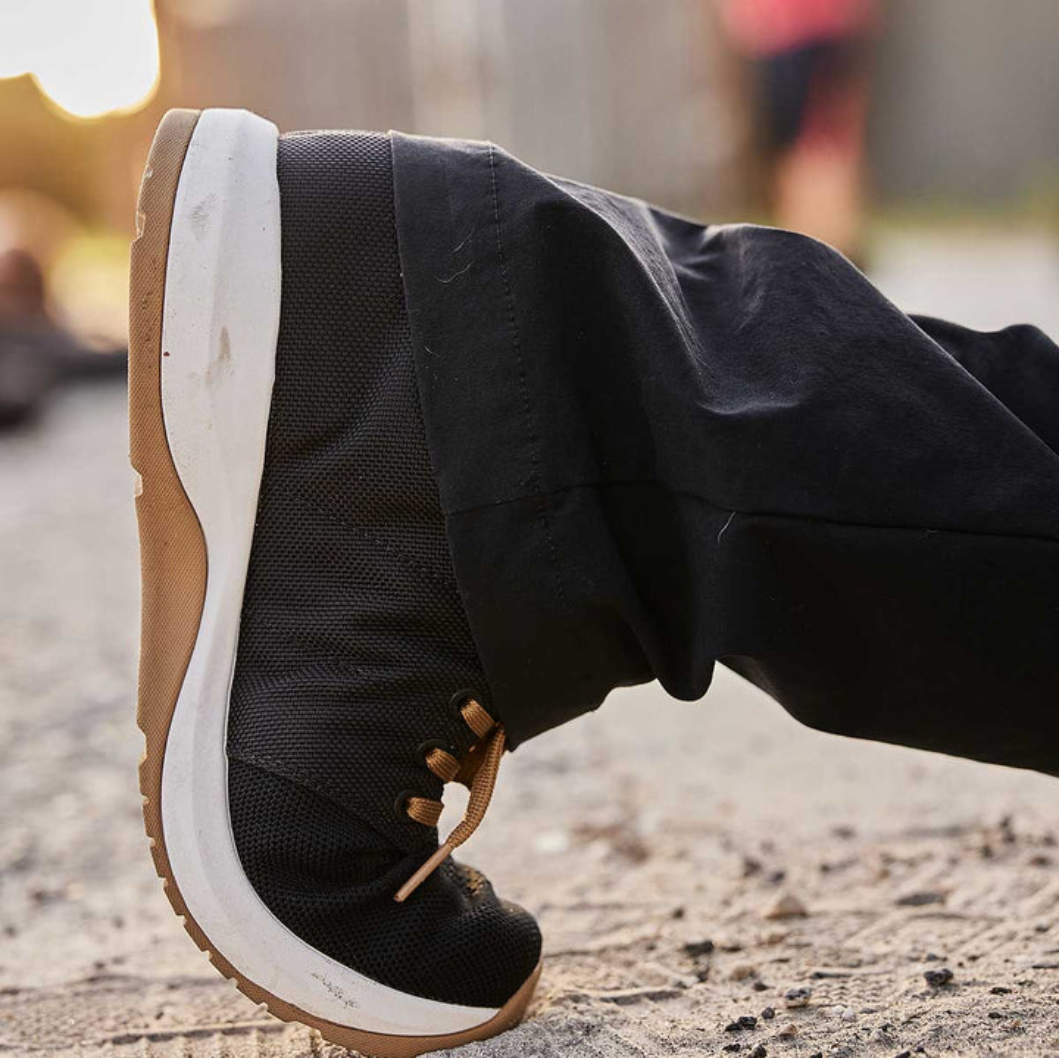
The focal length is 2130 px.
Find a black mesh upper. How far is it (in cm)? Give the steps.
Location: (358, 615)
Edge pixels: (322, 139), (381, 980)
Apparent size = √((381 - 322)² + (980 - 139)²) = 843 px
True size ≈ 21.6 cm
Depth = focal length · true size / apparent size = 2130 · 21.6 / 843 = 54.6 cm
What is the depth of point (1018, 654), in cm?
51.6
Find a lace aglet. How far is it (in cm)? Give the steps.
Location: (424, 873)
Edge pixels: (396, 899), (450, 845)
Apparent size = √((450 - 396)² + (899 - 845)²) = 76 px
True size ≈ 2.0 cm
Depth = focal length · true size / apparent size = 2130 · 2.0 / 76 = 56.1 cm
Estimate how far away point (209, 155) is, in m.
0.555
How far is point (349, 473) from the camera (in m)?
0.544
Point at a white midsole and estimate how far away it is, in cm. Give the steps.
Location: (221, 501)
Edge pixels: (199, 118), (287, 1001)
Apparent size = √((287 - 199)² + (1001 - 118)²) = 887 px
True size ≈ 22.8 cm
Depth = focal length · true size / apparent size = 2130 · 22.8 / 887 = 54.8 cm
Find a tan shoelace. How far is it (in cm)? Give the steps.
Location: (462, 773)
Edge pixels: (400, 902), (490, 717)
Apparent size = √((490 - 400)² + (902 - 717)²) = 206 px
True size ≈ 5.4 cm
Depth = focal length · true size / apparent size = 2130 · 5.4 / 206 = 55.8 cm
